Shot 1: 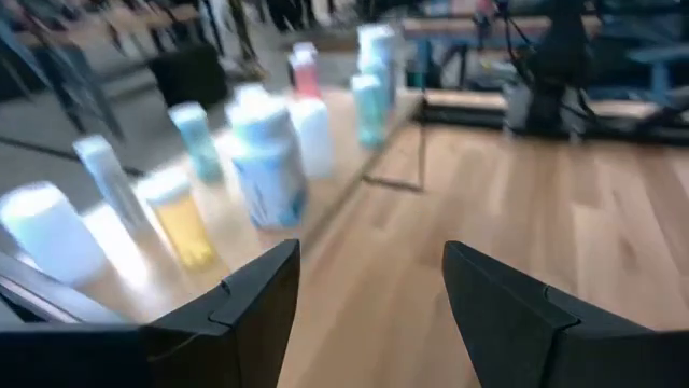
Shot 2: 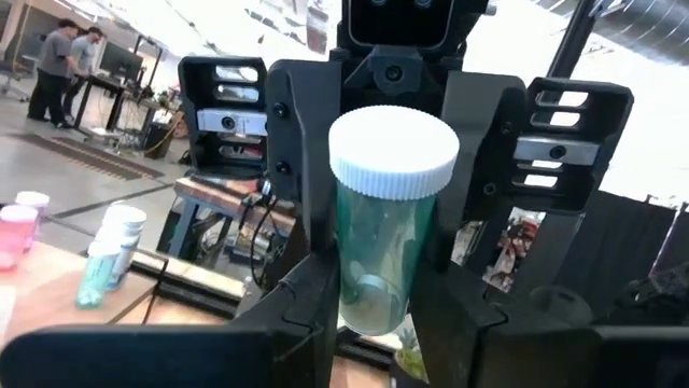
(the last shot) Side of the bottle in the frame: left.
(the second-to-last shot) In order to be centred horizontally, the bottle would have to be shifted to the right.
